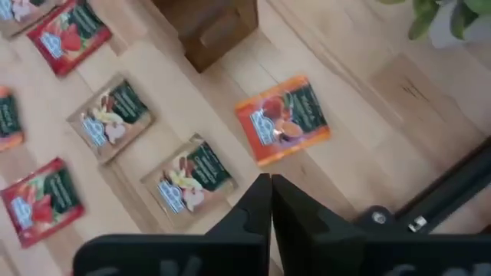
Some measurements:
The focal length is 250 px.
Tell me whether the red-orange tea sachet at column 281, row 119 needs to go down or up in the image to reach the red sachet at column 70, row 34. up
What horizontal direction, left or right, takes the red-orange tea sachet at column 281, row 119 to the red sachet at column 70, row 34 in this picture? left
Please say whether the red-orange tea sachet at column 281, row 119 is narrow enough for gripper fingers that open to 130 mm. (Y/N) Y.
